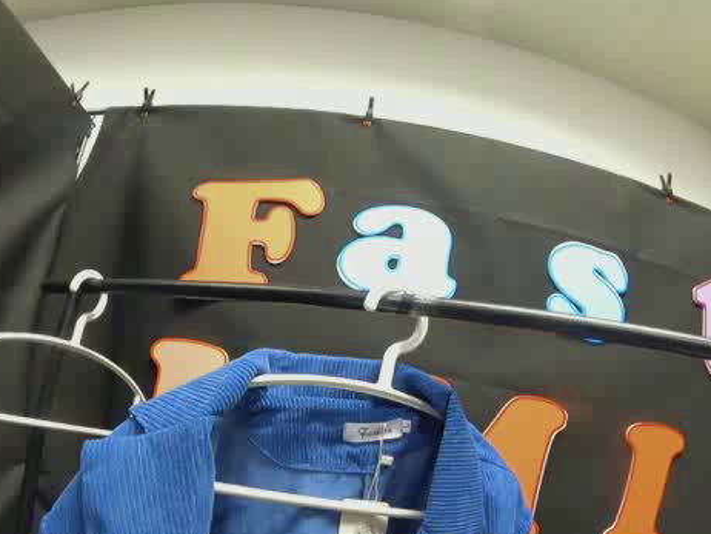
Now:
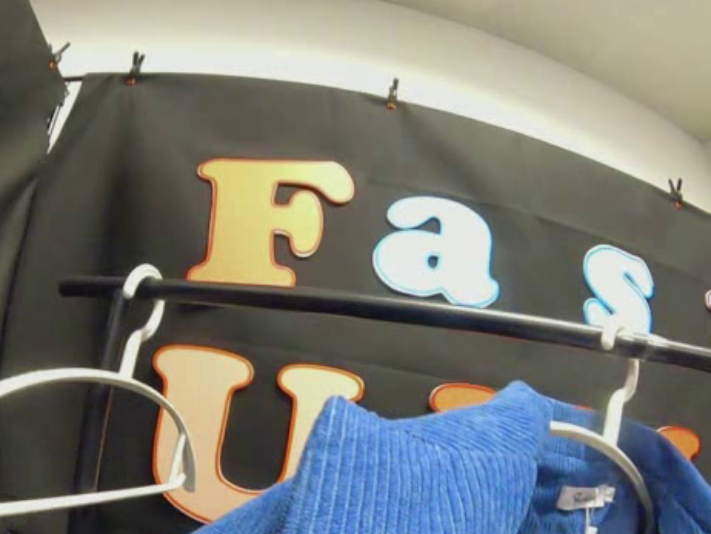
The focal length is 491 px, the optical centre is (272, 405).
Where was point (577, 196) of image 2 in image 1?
[548, 197]
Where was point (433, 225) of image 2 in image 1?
[395, 231]
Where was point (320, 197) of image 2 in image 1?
[294, 211]
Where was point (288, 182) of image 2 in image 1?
[267, 199]
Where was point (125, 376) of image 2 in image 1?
[72, 342]
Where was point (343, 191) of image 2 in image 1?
[315, 204]
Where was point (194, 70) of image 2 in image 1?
[195, 101]
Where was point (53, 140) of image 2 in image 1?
[80, 168]
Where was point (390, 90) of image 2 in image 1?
[367, 108]
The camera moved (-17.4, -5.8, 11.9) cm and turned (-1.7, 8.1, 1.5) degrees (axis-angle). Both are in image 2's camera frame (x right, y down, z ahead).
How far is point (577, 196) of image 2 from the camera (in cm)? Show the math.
Match in image 1: (548, 197)
Lens distortion: too large to triangulate
Depth ~ 78.7 cm
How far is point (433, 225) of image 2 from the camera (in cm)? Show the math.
Match in image 1: (395, 231)
Lens distortion: too large to triangulate
Depth ~ 76.8 cm
